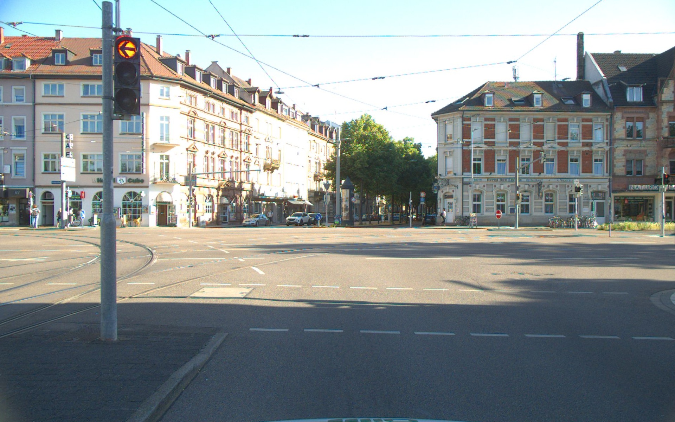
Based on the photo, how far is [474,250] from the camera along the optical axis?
19876 millimetres

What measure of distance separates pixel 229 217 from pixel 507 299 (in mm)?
61948

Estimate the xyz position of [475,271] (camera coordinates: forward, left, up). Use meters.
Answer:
(13.77, -3.22, -1.48)

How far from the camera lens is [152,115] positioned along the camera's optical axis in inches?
2248

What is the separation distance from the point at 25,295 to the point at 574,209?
2249 inches

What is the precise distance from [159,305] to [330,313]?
2.50 metres

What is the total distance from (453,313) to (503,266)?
23.3 ft

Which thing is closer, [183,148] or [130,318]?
[130,318]

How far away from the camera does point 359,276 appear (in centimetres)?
1235

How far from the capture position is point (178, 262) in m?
14.9

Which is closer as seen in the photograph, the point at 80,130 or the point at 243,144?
the point at 80,130

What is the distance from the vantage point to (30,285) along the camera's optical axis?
10588 mm

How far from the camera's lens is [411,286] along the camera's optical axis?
36.4 feet

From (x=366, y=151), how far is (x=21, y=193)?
3703 cm

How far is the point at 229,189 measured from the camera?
6968 cm

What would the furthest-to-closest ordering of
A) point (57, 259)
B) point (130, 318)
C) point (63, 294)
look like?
point (57, 259) > point (63, 294) > point (130, 318)

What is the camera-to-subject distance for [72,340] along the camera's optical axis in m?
6.20

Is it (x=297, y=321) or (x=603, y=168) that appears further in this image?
(x=603, y=168)

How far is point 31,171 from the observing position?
57.0 metres

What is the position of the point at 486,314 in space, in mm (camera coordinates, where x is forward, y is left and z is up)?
(8272, -2095, -1490)

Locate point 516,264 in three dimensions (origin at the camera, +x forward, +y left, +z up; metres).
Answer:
(15.50, -4.74, -1.48)

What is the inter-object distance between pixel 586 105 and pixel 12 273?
188ft

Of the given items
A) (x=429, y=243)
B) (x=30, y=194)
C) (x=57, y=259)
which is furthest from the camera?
(x=30, y=194)
